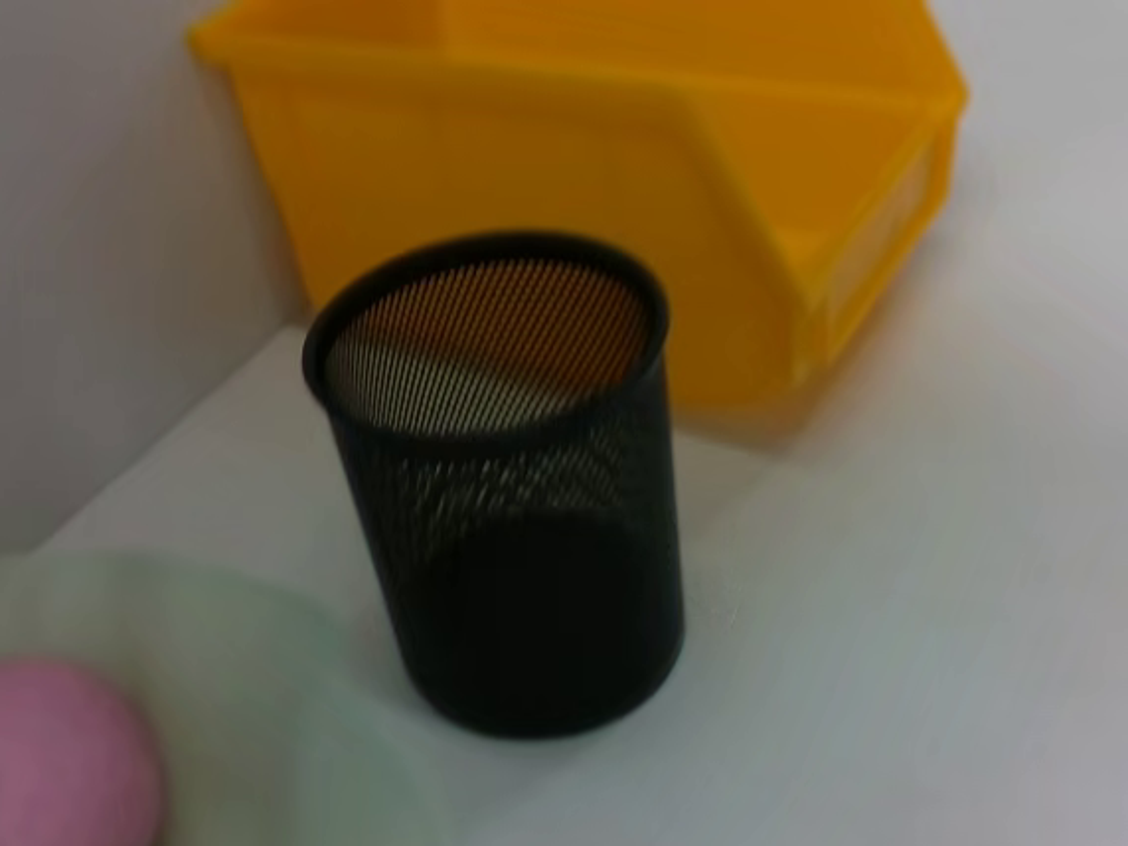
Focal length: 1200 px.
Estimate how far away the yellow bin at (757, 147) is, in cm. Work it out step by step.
Physical size ≈ 22.5 cm
Opposite edges: (281, 204), (939, 204)
Size in pixels = 939 − 281 = 658 px
Depth = focal length × physical size ÷ size in pixels = 1200 × 22.5 ÷ 658 = 41.0 cm
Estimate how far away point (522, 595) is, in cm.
26.9
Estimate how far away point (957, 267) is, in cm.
43.5
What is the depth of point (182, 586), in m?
0.287
